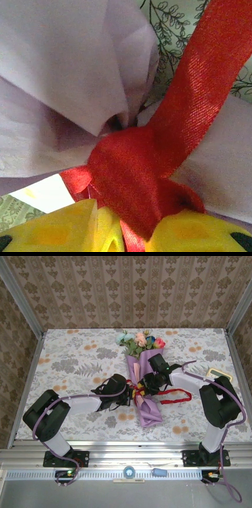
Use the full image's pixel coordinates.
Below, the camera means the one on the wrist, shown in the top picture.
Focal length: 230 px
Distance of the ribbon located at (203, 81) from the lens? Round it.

Maybe 7 centimeters.

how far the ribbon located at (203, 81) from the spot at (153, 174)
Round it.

Straight line: 3 centimeters.

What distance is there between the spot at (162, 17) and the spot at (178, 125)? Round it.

4 centimeters

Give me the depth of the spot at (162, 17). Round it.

Close to 8 centimeters.

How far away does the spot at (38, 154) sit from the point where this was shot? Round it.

Around 7 centimeters.

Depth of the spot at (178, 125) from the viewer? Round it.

8 centimeters.

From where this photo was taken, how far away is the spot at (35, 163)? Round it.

Its depth is about 7 centimeters.

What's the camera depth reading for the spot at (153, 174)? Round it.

8 centimeters from the camera.

